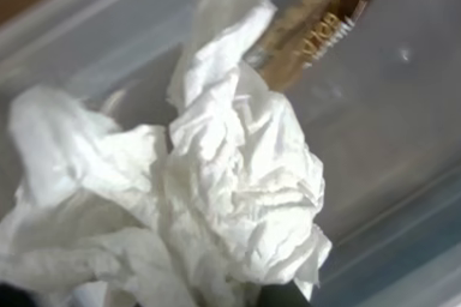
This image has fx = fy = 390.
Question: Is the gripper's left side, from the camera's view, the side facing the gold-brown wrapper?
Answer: no

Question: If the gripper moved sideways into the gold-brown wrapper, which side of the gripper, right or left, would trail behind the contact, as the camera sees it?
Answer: left

